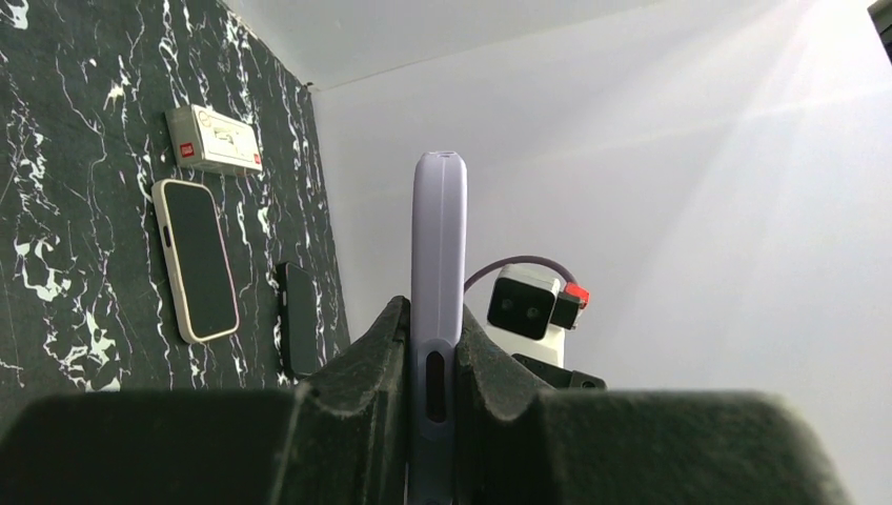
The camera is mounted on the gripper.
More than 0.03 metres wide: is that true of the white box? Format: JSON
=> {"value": true}
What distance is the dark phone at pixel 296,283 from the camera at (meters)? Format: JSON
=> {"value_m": 0.617}
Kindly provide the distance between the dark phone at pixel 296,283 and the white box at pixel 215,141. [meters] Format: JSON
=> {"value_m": 0.224}
